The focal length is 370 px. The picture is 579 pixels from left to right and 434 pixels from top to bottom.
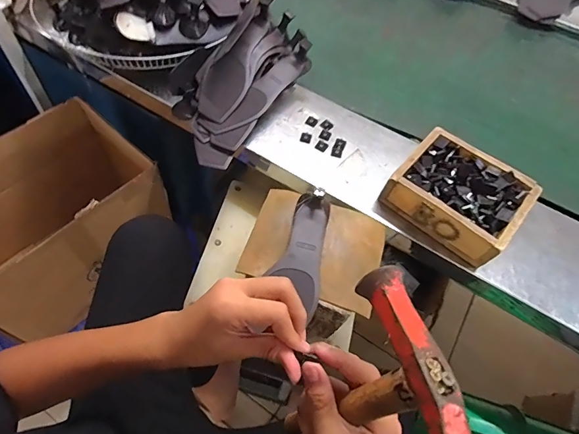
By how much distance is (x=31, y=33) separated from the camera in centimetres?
78.8

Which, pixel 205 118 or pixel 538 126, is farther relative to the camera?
pixel 538 126

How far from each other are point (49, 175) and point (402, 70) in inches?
35.42

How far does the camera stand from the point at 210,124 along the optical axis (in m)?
0.650

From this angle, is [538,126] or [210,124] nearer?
[210,124]

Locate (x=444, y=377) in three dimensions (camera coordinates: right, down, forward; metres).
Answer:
(0.092, 0.097, 0.235)

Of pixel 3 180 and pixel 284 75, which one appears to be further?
pixel 3 180

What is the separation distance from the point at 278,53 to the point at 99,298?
0.546m

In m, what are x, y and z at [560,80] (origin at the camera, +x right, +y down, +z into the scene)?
(0.576, -0.295, 0.875)

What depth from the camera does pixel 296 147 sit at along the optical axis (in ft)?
2.189

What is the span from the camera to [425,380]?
232 millimetres

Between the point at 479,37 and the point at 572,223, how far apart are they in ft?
1.729

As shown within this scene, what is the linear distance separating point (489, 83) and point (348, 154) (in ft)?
1.251

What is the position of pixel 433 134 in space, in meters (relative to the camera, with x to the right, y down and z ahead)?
(0.232, -0.134, 0.640)

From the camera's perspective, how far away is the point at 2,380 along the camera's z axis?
337 millimetres

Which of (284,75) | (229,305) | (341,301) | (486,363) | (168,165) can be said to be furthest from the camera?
(486,363)

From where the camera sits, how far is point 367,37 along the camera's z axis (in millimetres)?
913

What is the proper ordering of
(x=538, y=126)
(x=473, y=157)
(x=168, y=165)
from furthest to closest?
1. (x=168, y=165)
2. (x=538, y=126)
3. (x=473, y=157)

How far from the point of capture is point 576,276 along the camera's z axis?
617 mm

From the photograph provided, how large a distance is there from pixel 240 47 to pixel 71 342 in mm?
546

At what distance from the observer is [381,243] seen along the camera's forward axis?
556 mm

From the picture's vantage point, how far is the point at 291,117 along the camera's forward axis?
0.700 metres

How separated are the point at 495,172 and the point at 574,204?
20.4 cm
